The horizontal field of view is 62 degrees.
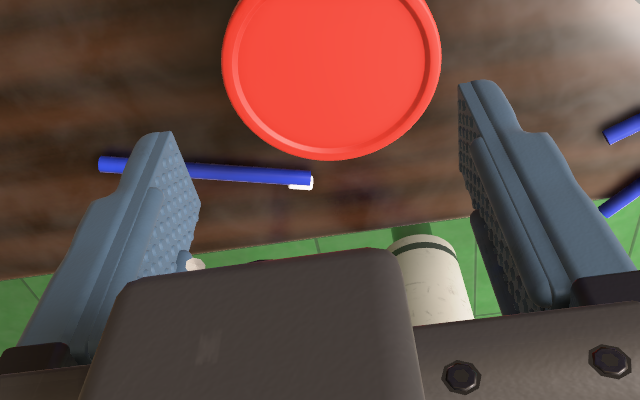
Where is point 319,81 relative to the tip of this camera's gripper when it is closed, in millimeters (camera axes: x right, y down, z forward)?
(0, -38, 82)

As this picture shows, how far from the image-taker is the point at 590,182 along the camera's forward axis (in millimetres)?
352

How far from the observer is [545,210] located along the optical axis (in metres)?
0.100

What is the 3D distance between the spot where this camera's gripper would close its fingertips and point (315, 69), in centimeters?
8.9

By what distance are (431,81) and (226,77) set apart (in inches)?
3.57

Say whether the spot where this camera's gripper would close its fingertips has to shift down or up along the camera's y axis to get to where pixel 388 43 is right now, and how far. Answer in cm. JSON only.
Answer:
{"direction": "up", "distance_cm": 5.1}

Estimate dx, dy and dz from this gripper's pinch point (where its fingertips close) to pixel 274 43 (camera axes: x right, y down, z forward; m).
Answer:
(-0.019, -0.051, 0.070)

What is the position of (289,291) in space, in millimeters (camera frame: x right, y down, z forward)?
(-3, 9, 53)

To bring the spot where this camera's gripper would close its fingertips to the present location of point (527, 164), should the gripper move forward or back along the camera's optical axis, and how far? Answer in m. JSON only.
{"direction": "back", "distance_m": 0.046}

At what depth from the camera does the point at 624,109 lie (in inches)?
12.47

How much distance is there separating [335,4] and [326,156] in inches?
2.93

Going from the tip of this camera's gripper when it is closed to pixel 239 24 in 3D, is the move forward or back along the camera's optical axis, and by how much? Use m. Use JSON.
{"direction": "forward", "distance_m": 0.062}

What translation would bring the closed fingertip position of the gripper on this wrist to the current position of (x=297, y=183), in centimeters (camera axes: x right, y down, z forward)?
(-1.4, 0.5, 17.9)

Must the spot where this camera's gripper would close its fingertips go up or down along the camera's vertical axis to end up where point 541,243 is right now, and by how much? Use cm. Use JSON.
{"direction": "down", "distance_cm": 2.3}

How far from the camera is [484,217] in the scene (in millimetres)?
130

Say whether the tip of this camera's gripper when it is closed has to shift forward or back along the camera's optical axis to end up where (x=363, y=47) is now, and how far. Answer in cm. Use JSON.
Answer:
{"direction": "forward", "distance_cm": 7.2}

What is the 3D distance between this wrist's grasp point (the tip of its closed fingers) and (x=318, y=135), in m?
0.102

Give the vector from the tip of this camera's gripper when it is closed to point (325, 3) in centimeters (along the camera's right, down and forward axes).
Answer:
(0.2, -6.4, 5.9)

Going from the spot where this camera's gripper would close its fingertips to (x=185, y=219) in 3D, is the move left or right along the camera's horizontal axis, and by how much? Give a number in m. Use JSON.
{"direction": "left", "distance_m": 0.038}

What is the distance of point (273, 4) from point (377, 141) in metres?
0.081
